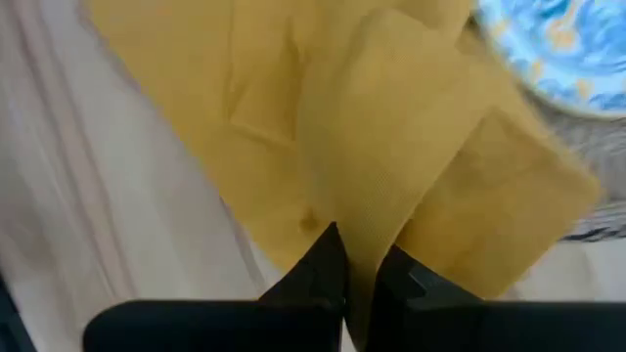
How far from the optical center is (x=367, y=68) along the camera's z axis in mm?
108

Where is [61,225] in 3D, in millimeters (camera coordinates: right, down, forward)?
(-151, 29, 187)

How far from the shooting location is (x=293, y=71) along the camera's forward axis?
0.193 meters

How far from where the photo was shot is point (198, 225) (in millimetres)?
197

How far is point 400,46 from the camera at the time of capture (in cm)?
11.2

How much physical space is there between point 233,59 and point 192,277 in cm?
13.7

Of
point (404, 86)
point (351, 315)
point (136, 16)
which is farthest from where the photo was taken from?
point (136, 16)

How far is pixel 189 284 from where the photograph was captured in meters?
0.198

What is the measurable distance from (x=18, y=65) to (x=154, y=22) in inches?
3.16

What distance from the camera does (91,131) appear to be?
187mm

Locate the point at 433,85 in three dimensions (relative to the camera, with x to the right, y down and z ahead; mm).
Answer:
(39, -30, 102)

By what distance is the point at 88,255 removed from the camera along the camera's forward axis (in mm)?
190

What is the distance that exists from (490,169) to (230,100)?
14.4 cm

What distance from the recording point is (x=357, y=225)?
0.283 feet

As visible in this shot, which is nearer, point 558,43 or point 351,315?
point 351,315

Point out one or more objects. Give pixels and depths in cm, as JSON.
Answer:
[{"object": "napkin", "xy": [367, 230], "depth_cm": 8.3}]

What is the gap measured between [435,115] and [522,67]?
5.76 inches
